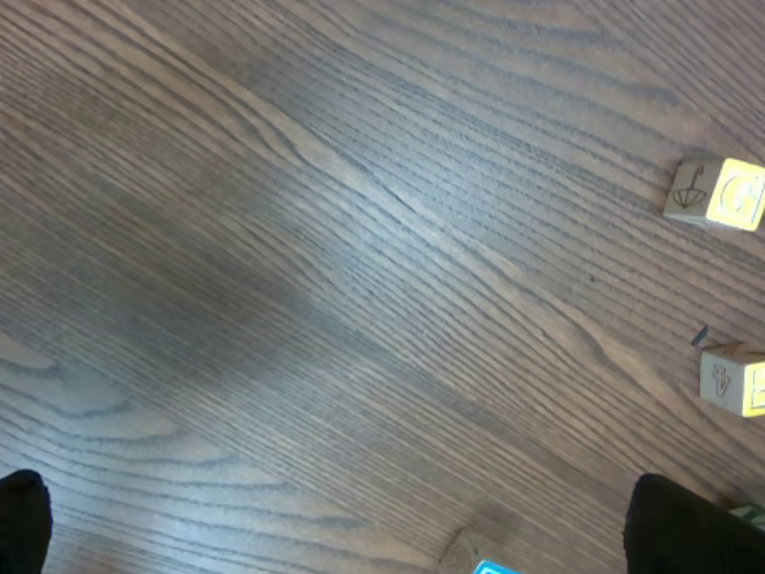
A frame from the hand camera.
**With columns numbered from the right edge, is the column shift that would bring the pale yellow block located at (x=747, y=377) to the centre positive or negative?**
Positive

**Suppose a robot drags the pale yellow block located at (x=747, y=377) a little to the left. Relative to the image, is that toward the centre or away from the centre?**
Toward the centre

